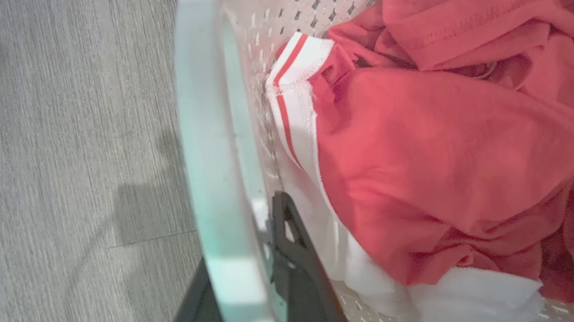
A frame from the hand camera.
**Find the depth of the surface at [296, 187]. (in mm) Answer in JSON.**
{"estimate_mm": 167}

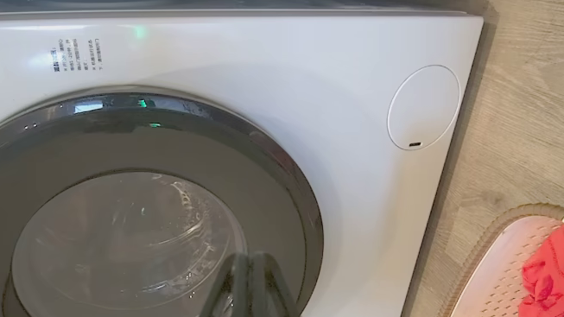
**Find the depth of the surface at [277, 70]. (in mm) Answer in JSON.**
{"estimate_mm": 489}

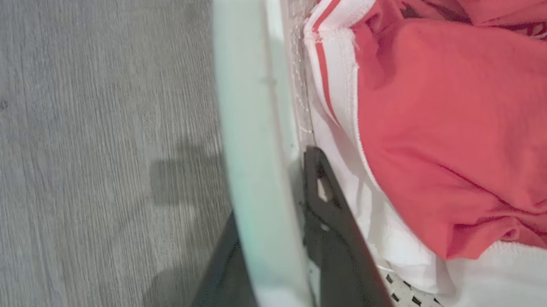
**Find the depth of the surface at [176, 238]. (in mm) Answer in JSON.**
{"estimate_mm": 376}

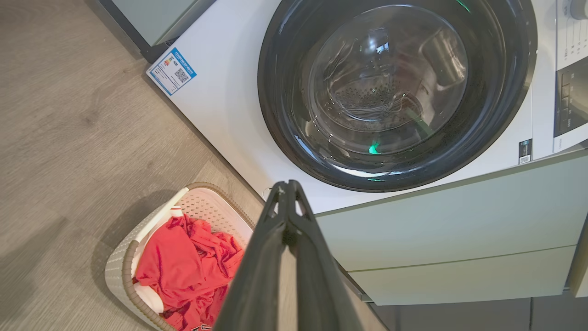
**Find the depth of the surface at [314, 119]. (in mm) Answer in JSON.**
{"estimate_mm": 504}

